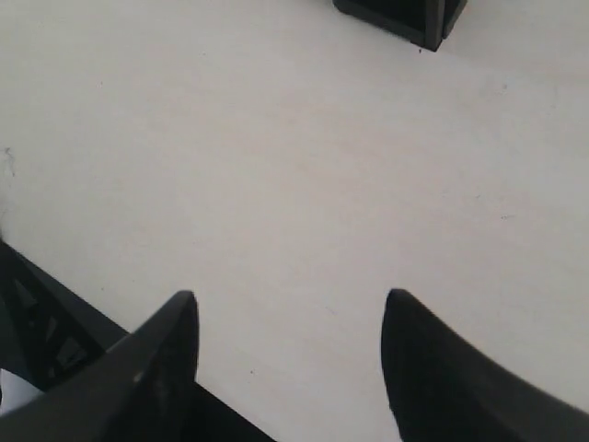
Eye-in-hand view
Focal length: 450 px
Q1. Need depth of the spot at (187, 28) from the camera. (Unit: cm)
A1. 47.4 cm.

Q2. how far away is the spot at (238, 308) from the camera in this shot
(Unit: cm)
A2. 40.8 cm.

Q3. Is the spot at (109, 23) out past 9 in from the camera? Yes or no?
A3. Yes.

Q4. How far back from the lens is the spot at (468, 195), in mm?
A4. 371 mm.

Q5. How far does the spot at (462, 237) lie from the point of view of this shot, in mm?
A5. 367 mm.

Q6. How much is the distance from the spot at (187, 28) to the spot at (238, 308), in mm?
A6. 291 mm.

